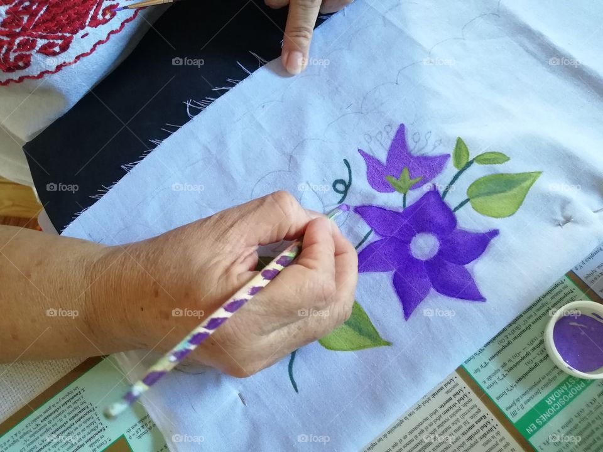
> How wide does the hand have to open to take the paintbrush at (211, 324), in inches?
0.3 inches
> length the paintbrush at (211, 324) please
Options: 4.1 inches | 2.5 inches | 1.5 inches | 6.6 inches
6.6 inches
